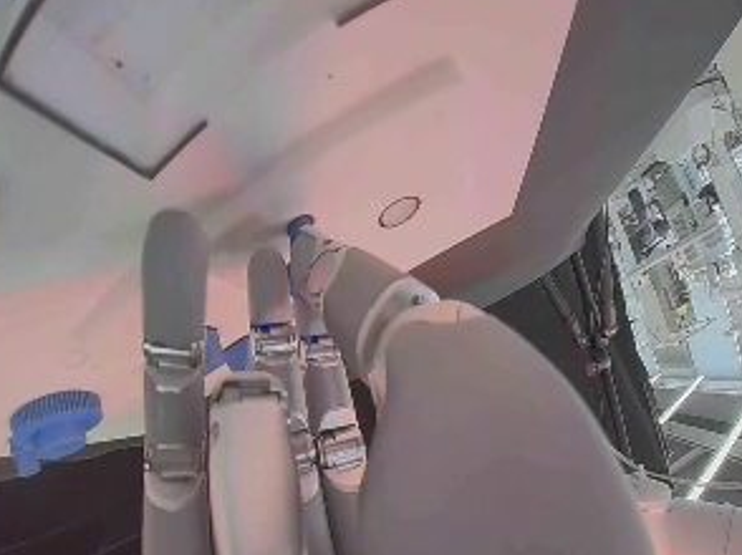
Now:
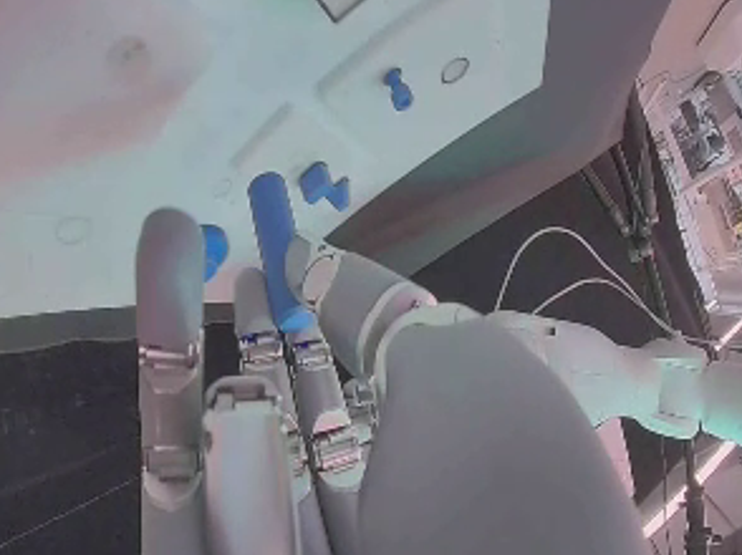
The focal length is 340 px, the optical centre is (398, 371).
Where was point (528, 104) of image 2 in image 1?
[494, 233]
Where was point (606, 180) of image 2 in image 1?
[565, 288]
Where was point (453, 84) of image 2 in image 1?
[396, 227]
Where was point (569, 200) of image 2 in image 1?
[526, 311]
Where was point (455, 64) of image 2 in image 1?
[400, 204]
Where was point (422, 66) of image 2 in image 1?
[347, 212]
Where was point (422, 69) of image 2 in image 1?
[347, 215]
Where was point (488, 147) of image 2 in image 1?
[441, 277]
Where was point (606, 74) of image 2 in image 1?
[586, 195]
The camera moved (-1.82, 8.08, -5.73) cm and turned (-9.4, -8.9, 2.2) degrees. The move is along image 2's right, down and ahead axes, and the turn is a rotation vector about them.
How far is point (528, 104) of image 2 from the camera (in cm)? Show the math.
Same point in image 1: (494, 233)
Lens distortion: too large to triangulate
Depth by eye ≈ 29.2 cm
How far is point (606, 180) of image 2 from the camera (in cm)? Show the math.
Same point in image 1: (565, 288)
Lens distortion: too large to triangulate
Depth by eye ≈ 63.2 cm
